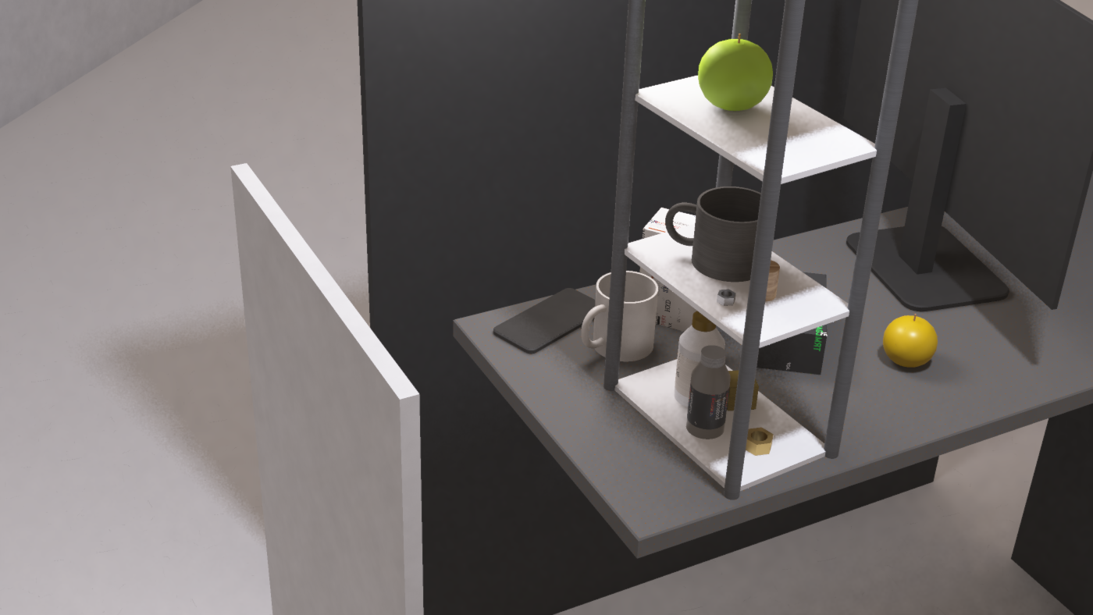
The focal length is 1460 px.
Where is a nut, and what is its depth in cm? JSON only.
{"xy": [726, 297], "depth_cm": 166.5}
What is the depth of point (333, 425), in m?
1.596
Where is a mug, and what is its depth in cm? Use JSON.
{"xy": [633, 317], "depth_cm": 190.5}
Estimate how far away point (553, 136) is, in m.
2.294
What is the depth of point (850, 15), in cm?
246.0
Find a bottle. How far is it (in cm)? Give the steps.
Pixel: (709, 394)
Edge pixels: (703, 439), (714, 345)
Size in the image = √((714 - 703)² + (439 - 345)²) = 95 px
True size ≈ 12.1 cm
Depth = focal length · true size / size in the image = 1460 · 12.1 / 95 = 186.0 cm
